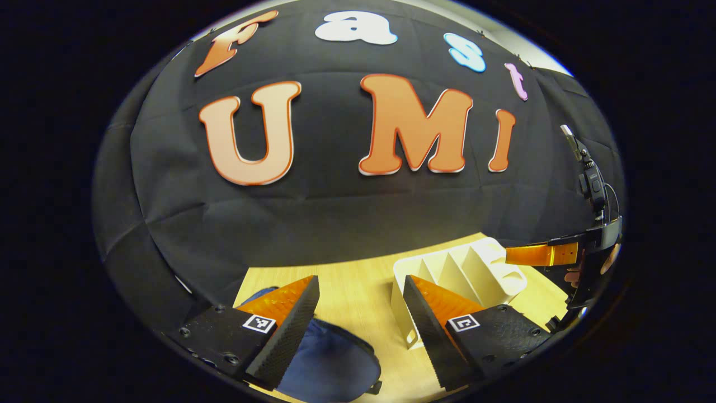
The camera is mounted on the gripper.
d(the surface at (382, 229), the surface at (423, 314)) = 50 cm
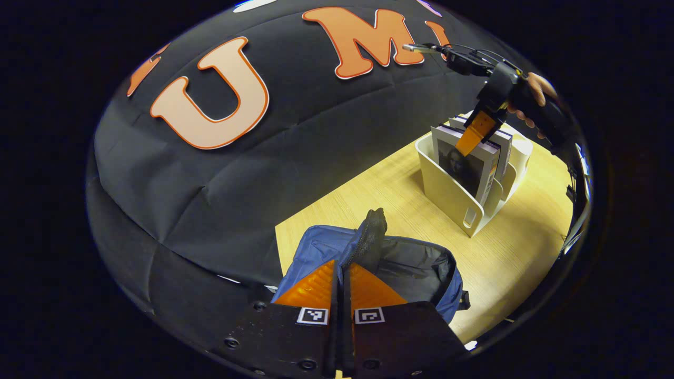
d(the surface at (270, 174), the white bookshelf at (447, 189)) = 49 cm
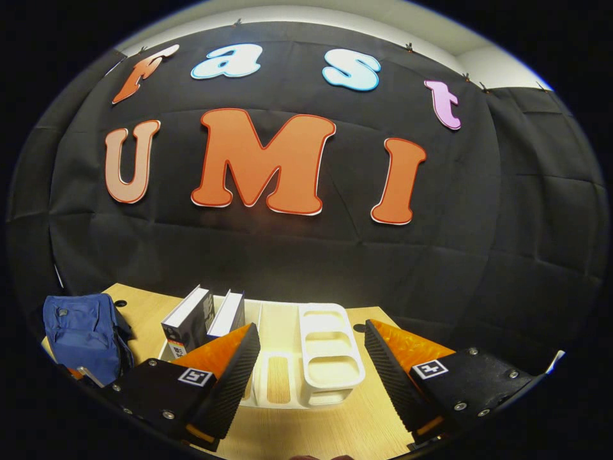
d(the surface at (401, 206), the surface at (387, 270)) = 24 cm
